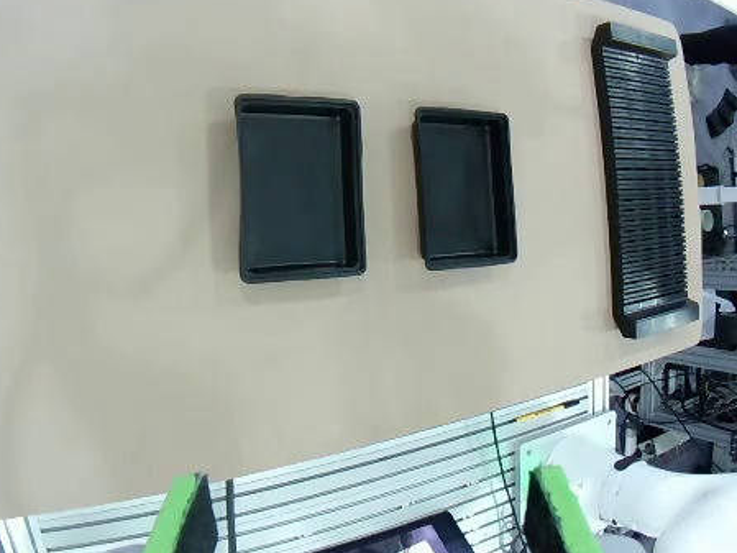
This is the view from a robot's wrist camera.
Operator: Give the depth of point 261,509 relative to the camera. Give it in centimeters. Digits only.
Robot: 77.7
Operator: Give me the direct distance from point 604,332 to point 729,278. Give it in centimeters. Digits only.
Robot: 125.7
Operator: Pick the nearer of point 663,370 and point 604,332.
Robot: point 604,332
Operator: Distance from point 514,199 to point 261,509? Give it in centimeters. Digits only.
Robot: 54.8
